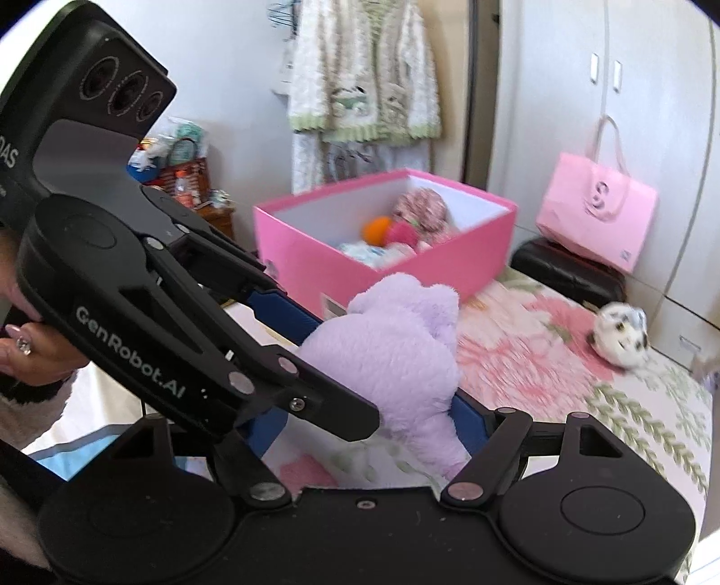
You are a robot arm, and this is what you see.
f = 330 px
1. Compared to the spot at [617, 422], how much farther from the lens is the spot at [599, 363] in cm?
6.7 cm.
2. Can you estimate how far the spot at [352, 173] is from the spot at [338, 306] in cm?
147.3 cm.
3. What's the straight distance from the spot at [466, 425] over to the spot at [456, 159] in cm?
128.9 cm.
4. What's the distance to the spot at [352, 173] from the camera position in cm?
158.6 cm.
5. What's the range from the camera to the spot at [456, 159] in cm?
117.4 cm.
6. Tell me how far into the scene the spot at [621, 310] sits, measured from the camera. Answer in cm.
29.9 cm.
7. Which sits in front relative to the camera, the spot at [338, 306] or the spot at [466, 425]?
The spot at [466, 425].
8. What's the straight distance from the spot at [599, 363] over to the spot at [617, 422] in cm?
8.8 cm.
